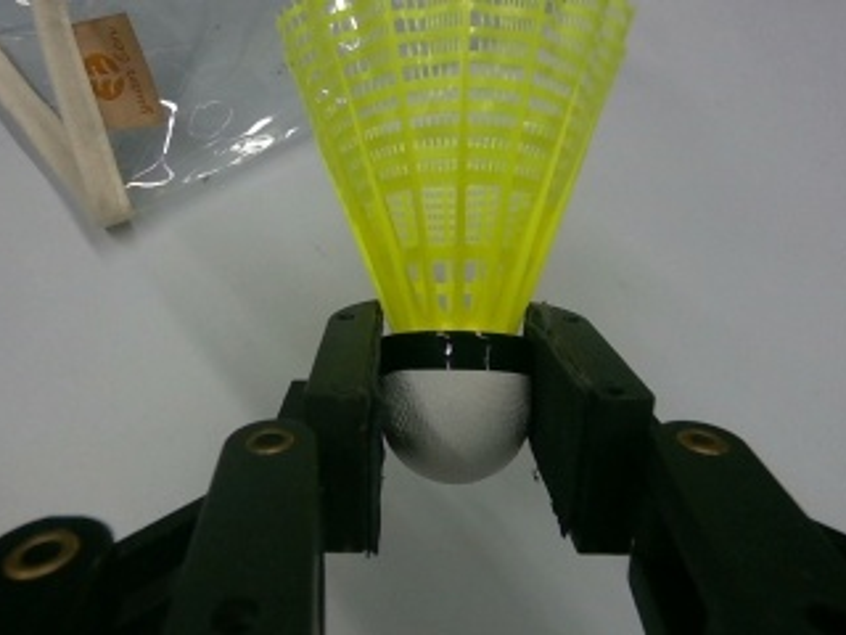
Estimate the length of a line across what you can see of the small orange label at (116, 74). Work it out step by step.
Actual size ≈ 1.7 cm
Endpoints: (90, 84), (147, 63)
Size in pixels = √((147 − 90)² + (84 − 63)²) = 61 px
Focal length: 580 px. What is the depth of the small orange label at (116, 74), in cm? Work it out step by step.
Depth = focal length × actual size / size in pixels = 580 × 1.7 / 61 = 16.2 cm
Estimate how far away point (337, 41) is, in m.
0.077
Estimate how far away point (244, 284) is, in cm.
16.7
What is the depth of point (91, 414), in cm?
14.7
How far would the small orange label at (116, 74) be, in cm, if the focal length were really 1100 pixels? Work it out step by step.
Depth = focal length × actual size / size in pixels = 1100 × 1.7 / 61 = 30.7 cm
